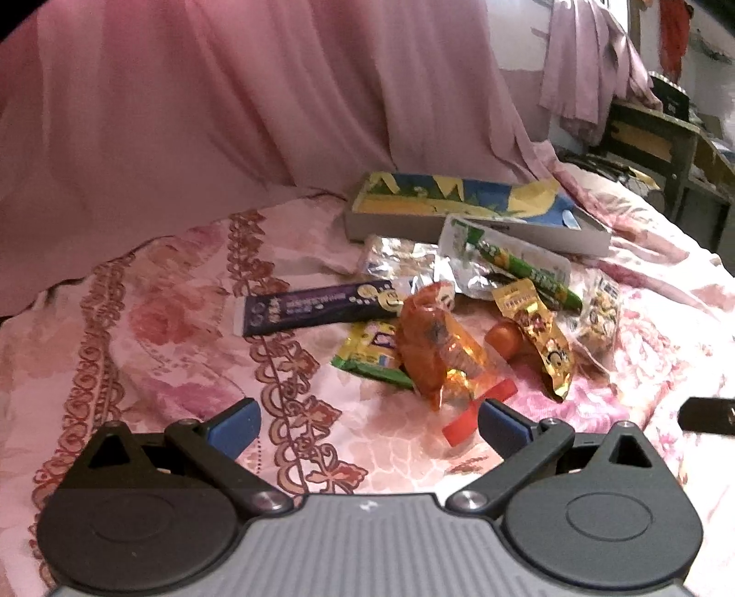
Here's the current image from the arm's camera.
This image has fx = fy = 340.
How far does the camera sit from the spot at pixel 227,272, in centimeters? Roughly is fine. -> 34
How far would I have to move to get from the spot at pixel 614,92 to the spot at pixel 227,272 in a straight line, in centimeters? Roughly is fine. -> 108
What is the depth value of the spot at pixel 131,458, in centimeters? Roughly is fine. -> 6
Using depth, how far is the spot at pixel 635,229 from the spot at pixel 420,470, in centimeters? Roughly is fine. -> 54
